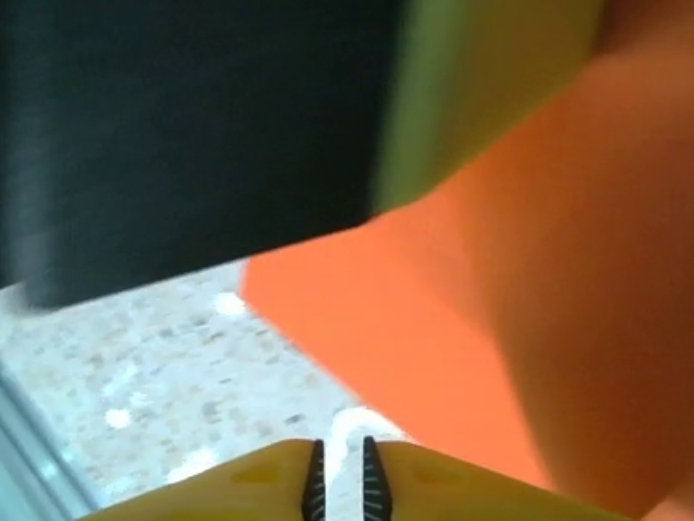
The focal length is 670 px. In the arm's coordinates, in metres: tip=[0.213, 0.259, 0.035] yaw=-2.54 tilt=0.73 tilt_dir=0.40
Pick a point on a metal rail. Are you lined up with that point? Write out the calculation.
Metal rail: at (17, 419)
Where the gripper would land if lowered straight down: (463, 379)
Gap right in the picture ≈ -0.218 m
Gap up in the picture ≈ -0.109 m
Picture right, in the arm's axes = (cos(yaw), sin(yaw)) = (cos(-2.54), sin(-2.54)) = (-0.824, -0.566)
Picture up, in the arm's axes = (-sin(yaw), cos(yaw)) = (0.566, -0.824)
Move = gap right * picture right + gap up * picture up = -0.218 * (-0.824, -0.566) + (-0.109) * (0.566, -0.824) = (0.118, 0.213) m
New position = tip + move = (0.213, 0.259) + (0.118, 0.213) = (0.331, 0.472) m
Length of the move = sqrt(0.118^2 + 0.213^2) = 0.244 m
Lined up (within 0.02 m)? 0.244 >= 0.02, so no
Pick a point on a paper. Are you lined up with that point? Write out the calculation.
Paper: at (609, 233)
Where the gripper would land if lowered straight down: (463, 379)
Gap right in the picture ≈ 0.022 m
Gap up in the picture ≈ 0.031 m
Picture right, in the arm's axes = (cos(yaw), sin(yaw)) = (cos(-2.54), sin(-2.54)) = (-0.824, -0.566)
Picture up, in the arm's axes = (-sin(yaw), cos(yaw)) = (0.566, -0.824)
Move = gap right * picture right + gap up * picture up = 0.022 * (-0.824, -0.566) + 0.031 * (0.566, -0.824) = (-0.001, -0.038) m
New position = tip + move = (0.213, 0.259) + (-0.001, -0.038) = (0.212, 0.221) m
Length of the move = sqrt((-0.001)^2 + (-0.038)^2) = 0.038 m
Lined up (within 0.02 m)? 0.038 >= 0.02, so no
